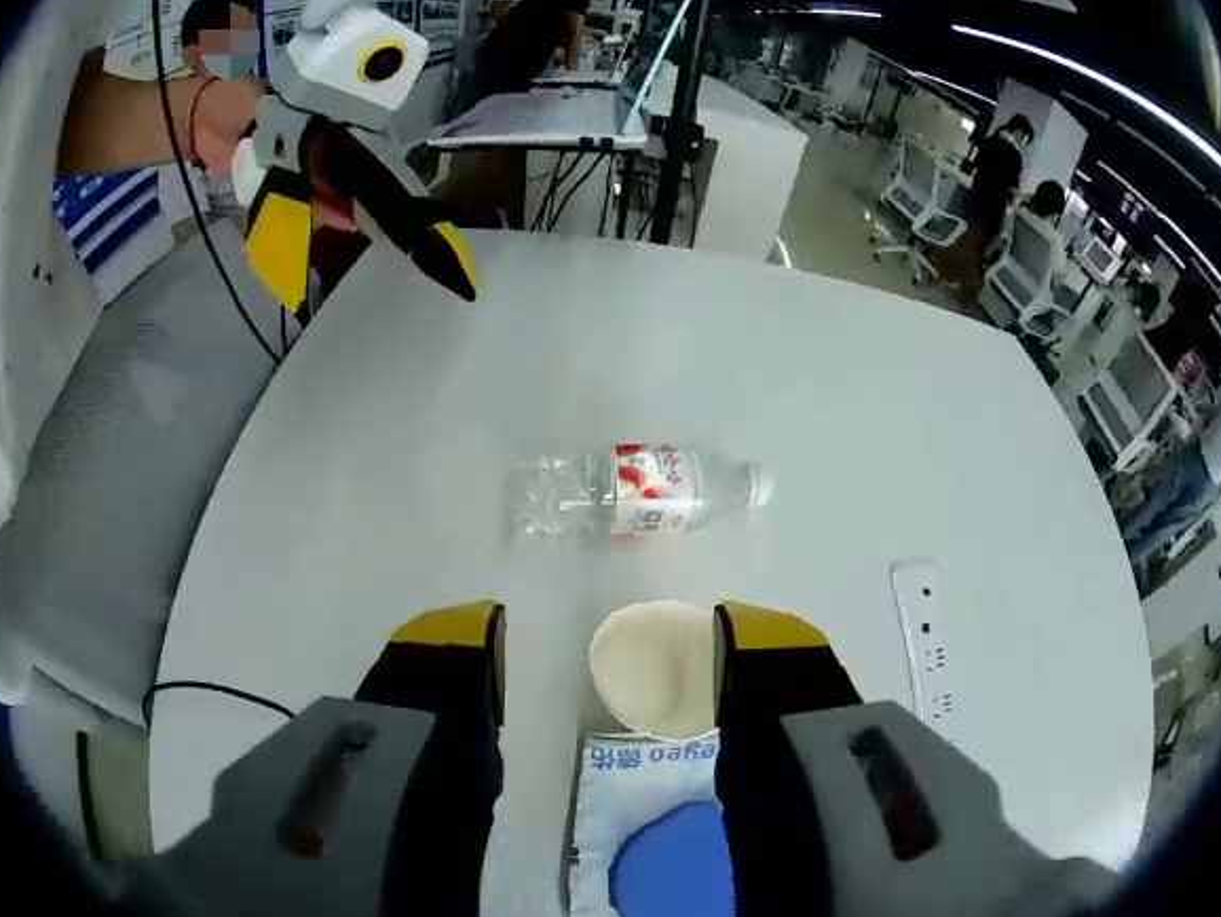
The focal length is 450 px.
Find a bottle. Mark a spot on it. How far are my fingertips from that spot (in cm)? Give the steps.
Where the fingertips would meet: pixel (636, 587), depth ≈ 12.8 cm
Bottle: pixel (634, 489), depth ≈ 26.2 cm
Forward = object depth − fingertip depth = 26.2 − 12.8 = 13.4 cm
Right of the fingertips ≈ 1.0 cm
Down from the fingertips ≈ -0.6 cm
Straight-line distance = √(forward² + right² + down²) = √(13.4² + 1.0² + (-0.6)²) = 13.5 cm
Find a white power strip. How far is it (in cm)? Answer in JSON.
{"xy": [911, 577], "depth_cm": 28.2}
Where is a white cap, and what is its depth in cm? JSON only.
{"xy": [761, 482], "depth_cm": 28.9}
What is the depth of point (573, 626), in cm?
25.1
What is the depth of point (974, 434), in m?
0.405
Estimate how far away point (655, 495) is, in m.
0.263
